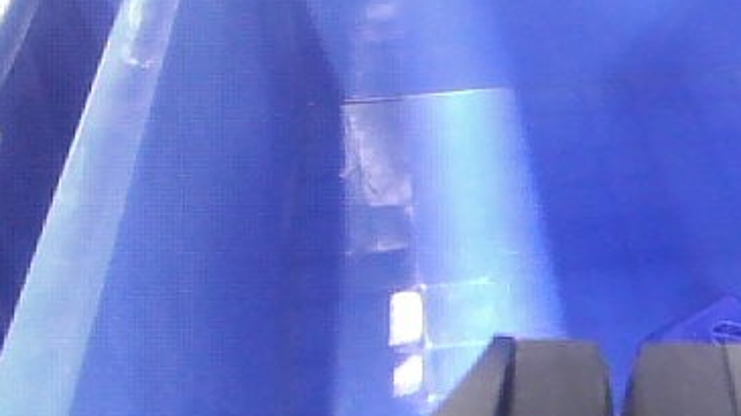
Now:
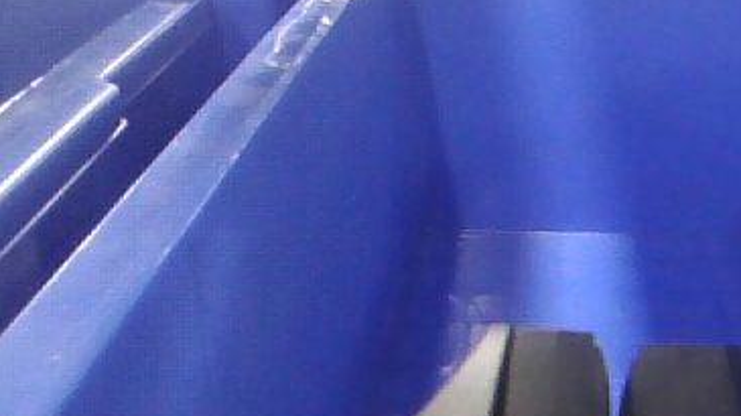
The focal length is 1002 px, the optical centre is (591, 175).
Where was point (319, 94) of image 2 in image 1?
[186, 69]
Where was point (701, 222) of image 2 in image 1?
[578, 69]
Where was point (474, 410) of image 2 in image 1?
on the gripper
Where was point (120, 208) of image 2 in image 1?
[29, 295]
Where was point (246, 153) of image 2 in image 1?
[132, 192]
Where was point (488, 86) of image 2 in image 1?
out of view
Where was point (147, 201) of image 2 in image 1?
[52, 282]
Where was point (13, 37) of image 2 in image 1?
out of view
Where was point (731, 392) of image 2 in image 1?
on the gripper
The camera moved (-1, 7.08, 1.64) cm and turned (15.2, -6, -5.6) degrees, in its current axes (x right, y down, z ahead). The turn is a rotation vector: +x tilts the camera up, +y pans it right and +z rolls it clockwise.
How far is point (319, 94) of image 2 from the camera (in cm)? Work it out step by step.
Match in image 1: (186, 69)
Lens distortion: small
Without the rotation = (186, 69) rotated by (-15.2, 6, 5.6) degrees = (302, 302)
Shift in y = 302 - 94 = 208 px
Pixels from centre = 302 - 175 = 127 px
Depth = (focal length * move down - pixels from centre * move ahead) / shift = (1002 * 7.08 - 127 * 1.64) / 208 = (7094.16 - 208.28) / 208 = 6885.88 / 208 = 33.1 cm
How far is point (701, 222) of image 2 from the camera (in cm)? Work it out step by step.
Match in image 1: (578, 69)
Lens distortion: small
Without the rotation = (578, 69) rotated by (-15.2, 6, 5.6) degrees = (681, 341)
Shift in y = 341 - 222 = 119 px
Pixels from centre = 341 - 175 = 166 px
Depth = (focal length * move down - pixels from centre * move ahead) / shift = (1002 * 7.08 - 166 * 1.64) / 119 = (7094.16 - 272.24) / 119 = 6821.92 / 119 = 57.3 cm
